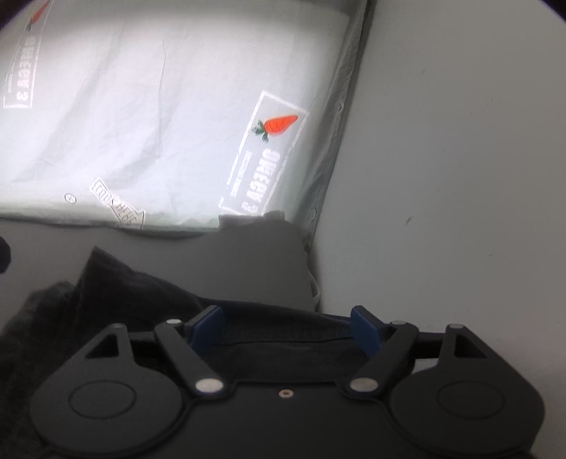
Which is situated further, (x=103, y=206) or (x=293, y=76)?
(x=103, y=206)

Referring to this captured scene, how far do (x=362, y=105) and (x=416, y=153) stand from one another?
14.3cm

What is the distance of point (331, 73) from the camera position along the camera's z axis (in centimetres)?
32.4

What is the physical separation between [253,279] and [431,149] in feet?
0.915

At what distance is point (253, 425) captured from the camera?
0.043 m

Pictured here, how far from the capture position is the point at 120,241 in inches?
15.55

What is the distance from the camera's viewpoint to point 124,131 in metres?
0.325

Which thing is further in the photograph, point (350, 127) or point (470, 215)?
point (350, 127)

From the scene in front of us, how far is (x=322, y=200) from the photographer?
0.397 metres

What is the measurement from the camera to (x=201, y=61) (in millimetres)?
287

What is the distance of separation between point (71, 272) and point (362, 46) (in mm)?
548

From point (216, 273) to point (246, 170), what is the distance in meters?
0.173

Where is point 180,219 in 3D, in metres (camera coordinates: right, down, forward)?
(-0.199, -0.045, 0.445)

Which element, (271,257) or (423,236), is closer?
(423,236)

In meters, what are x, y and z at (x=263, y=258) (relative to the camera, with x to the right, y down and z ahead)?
(-0.040, 0.022, 0.390)

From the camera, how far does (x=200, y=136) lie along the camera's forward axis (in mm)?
360

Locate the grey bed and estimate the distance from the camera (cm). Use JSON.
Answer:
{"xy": [248, 254], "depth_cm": 39.5}

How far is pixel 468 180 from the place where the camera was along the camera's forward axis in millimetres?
131
